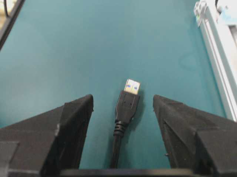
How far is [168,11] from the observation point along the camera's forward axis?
27.7 centimetres

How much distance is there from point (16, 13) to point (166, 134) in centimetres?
22.9

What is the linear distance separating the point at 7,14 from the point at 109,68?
0.14 m

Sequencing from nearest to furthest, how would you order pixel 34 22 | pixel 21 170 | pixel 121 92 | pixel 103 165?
pixel 21 170 < pixel 103 165 < pixel 121 92 < pixel 34 22

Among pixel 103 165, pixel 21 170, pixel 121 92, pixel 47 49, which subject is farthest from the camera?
pixel 47 49

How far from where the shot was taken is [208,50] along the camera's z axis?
0.23m

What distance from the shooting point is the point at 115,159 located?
0.17 metres

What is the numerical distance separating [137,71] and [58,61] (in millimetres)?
77

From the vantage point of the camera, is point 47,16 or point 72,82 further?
point 47,16

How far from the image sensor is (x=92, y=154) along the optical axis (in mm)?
179

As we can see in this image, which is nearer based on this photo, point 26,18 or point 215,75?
point 215,75

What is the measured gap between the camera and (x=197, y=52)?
24.1 centimetres

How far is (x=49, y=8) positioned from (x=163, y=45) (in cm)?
13.9

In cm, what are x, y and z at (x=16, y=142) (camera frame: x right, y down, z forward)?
(-3.1, 1.6, 7.3)

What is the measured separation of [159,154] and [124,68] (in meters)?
0.09

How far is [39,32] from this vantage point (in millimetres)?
254

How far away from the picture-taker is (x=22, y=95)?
207mm

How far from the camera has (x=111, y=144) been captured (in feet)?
0.60

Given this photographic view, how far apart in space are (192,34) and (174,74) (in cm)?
6.1

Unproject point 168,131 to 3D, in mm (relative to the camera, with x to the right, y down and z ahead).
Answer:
(27, 21, 128)

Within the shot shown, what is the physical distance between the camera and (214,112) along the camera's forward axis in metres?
0.20

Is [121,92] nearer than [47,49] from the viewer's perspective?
Yes

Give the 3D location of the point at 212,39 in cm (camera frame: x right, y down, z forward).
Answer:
(9.0, -4.9, 22.7)
